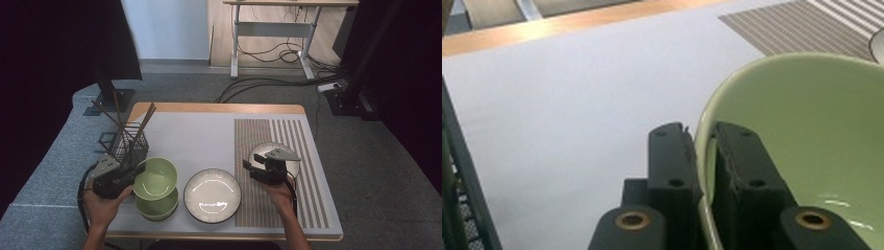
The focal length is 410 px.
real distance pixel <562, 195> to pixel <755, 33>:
32.8cm
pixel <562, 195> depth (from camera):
30.6cm
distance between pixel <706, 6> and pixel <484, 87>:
30.5cm
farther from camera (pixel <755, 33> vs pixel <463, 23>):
Pixel <463, 23>
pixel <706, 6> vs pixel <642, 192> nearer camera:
Pixel <642, 192>
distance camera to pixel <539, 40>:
47.6cm
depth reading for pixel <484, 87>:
40.3cm
